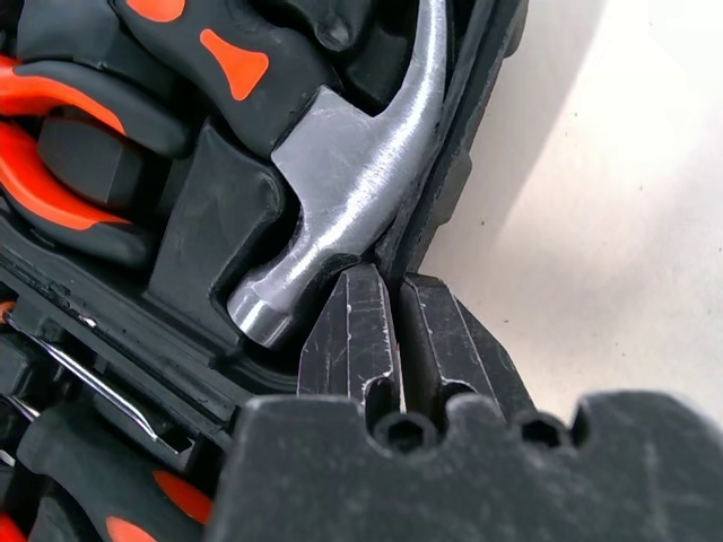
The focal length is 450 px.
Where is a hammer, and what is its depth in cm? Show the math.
Location: (339, 192)
Edges: (232, 320), (446, 32)
Span in the image = sqrt((446 - 232)^2 + (320 - 32)^2) = 359 px
Actual span ≈ 8.3 cm
Depth = focal length * actual span / span in the image = 450 * 8.3 / 359 = 10.4 cm
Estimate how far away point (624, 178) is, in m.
0.11
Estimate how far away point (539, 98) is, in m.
0.12
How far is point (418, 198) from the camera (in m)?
0.10
